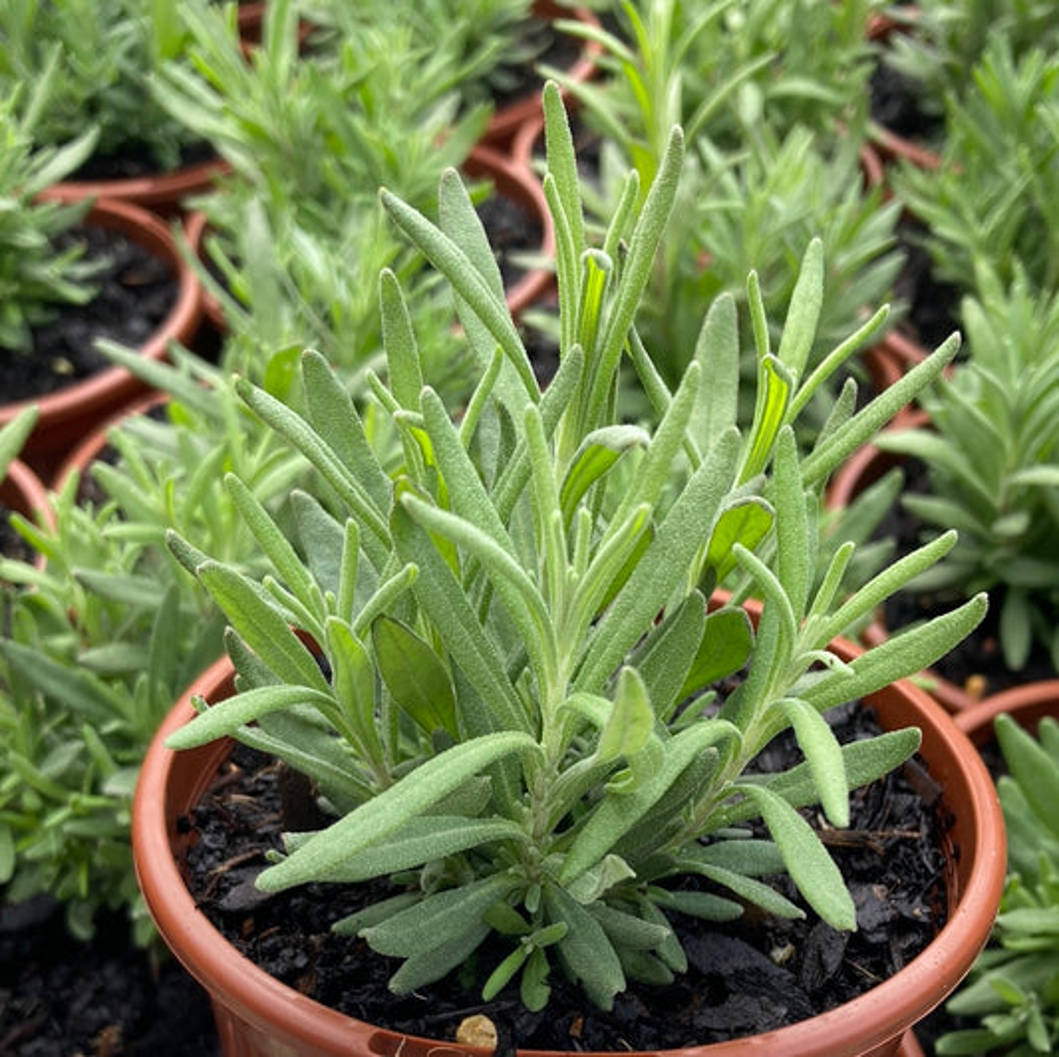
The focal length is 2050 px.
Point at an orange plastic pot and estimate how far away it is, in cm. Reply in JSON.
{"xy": [348, 1036], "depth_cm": 32.9}
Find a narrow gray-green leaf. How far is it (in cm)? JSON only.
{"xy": [394, 807], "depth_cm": 30.6}
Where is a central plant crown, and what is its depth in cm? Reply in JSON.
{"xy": [559, 618], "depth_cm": 32.5}
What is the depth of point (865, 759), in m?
0.347
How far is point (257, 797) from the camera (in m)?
0.399
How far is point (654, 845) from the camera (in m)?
0.355
